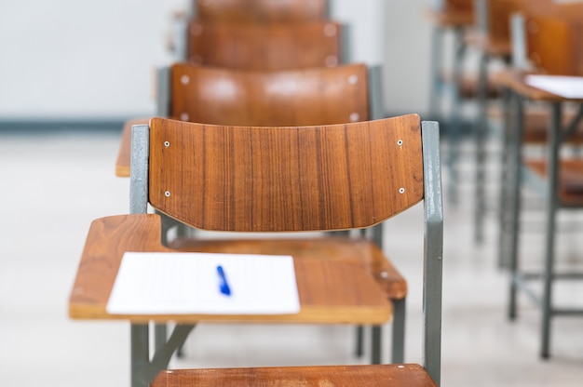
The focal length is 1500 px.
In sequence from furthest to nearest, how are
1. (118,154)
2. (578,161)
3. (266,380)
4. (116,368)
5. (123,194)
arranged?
1. (123,194)
2. (578,161)
3. (116,368)
4. (118,154)
5. (266,380)

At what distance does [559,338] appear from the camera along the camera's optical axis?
4637 millimetres

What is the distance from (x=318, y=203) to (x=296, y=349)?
2010mm

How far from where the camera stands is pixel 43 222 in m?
6.49

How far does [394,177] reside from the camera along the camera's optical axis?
2.46 meters

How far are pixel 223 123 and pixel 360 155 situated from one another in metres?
1.26

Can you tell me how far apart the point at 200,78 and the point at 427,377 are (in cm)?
148

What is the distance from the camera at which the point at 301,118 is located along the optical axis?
12.1 ft

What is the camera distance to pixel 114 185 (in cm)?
752

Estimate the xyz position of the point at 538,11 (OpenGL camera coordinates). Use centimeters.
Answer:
(104, 77, -631)

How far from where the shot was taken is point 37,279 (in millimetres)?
5388

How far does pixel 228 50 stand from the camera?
4.75 metres

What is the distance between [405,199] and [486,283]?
306 cm

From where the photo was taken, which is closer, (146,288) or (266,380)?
(146,288)

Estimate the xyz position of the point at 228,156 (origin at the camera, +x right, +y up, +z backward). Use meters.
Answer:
(-0.10, 0.06, -2.45)

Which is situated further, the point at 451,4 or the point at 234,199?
the point at 451,4

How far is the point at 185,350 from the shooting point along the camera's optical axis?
439cm

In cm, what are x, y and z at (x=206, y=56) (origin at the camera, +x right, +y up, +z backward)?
(-27, 43, -472)

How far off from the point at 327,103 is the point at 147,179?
4.41ft

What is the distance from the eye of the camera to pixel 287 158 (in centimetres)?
245

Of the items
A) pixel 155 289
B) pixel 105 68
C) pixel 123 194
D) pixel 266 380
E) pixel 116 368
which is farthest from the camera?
pixel 105 68

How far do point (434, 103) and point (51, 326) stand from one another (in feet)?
10.9

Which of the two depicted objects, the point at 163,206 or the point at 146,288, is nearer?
the point at 146,288
